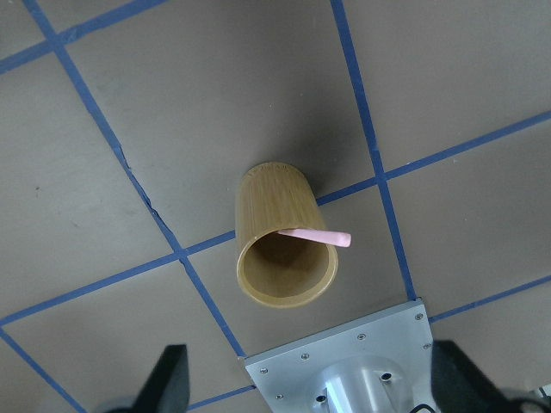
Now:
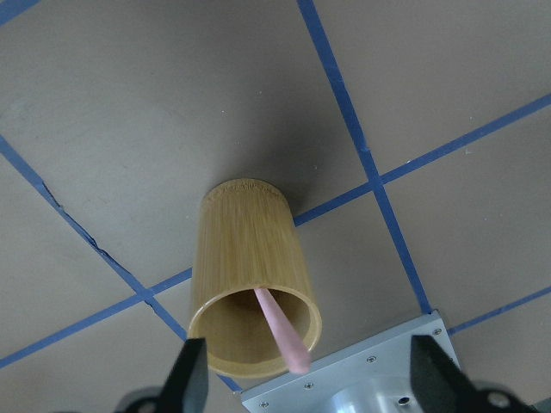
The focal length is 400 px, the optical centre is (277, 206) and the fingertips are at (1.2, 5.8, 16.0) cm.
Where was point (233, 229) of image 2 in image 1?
[274, 191]
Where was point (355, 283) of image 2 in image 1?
[354, 264]
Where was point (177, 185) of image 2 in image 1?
[225, 162]
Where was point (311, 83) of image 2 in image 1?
[340, 92]
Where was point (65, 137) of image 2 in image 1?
[145, 112]
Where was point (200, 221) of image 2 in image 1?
[241, 190]
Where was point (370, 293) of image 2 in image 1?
[366, 275]
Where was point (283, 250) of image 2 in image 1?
[312, 210]
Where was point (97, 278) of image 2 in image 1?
[145, 234]
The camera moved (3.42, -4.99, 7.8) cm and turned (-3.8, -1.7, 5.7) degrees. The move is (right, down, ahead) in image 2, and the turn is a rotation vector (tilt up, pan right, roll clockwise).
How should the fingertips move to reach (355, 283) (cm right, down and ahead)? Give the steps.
Same point in image 1: (354, 264)
Lens distortion: small
Corrected for the turn = (354, 264) rotated by (3.8, 1.7, -5.7) degrees = (370, 229)
Shift in y = 229 - 283 = -54 px
Pixels from centre = 229 - 206 = 23 px
Depth = (focal length * move down - pixels from centre * move ahead) / shift = (400 * (-4.99) - 23 * 7.8) / (-54) = (-1996 - 179.4) / (-54) = -2175.4 / (-54) = 40.3 cm
Right of the camera = (x - centre x) * depth / focal length = (355 - 277) * 40.3 / 400 = 7.9 cm
Down from the camera = (y - centre y) * depth / focal length = (283 - 206) * 40.3 / 400 = 7.8 cm
Offset = (right, down, depth) - fingertips = (7.9, 7.8, 40.3) - (1.2, 5.8, 16.0) = (6.7, 2.0, 24.3) cm
Would the fingertips close on that exact spot? no
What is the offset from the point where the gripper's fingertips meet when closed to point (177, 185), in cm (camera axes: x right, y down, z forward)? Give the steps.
Same point in image 1: (225, 162)
Lens distortion: small
Corrected for the turn = (225, 162) rotated by (3.8, 1.7, -5.7) degrees = (231, 140)
Shift in x = 231 - 177 = 54 px
Pixels from centre = 231 - 277 = -46 px
Depth = (focal length * move right - pixels from centre * move ahead) / shift = (400 * 3.42 - (-46) * 7.8) / 54 = (1368 - (-358.8)) / 54 = 1726.8 / 54 = 32.0 cm
Right of the camera = (x - centre x) * depth / focal length = (177 - 277) * 32.0 / 400 = -8.0 cm
Down from the camera = (y - centre y) * depth / focal length = (185 - 206) * 32.0 / 400 = -1.7 cm
Offset = (right, down, depth) - fingertips = (-8.0, -1.7, 32.0) - (1.2, 5.8, 16.0) = (-9.2, -7.5, 16.0) cm
Would the fingertips close on that exact spot? no
